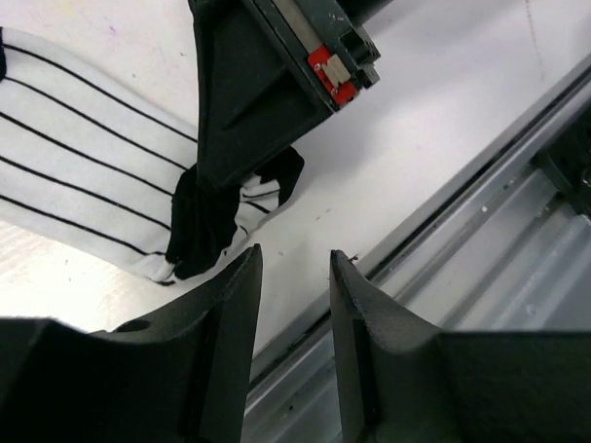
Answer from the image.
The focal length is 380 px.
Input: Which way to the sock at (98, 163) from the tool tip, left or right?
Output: Going by the photo, left.
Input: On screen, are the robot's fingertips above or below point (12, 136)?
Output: The robot's fingertips appear below point (12, 136) in the picture.
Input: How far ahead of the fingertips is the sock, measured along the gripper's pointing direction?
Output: Around 0.058 metres to go.
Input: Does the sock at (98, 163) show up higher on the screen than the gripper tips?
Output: Yes.
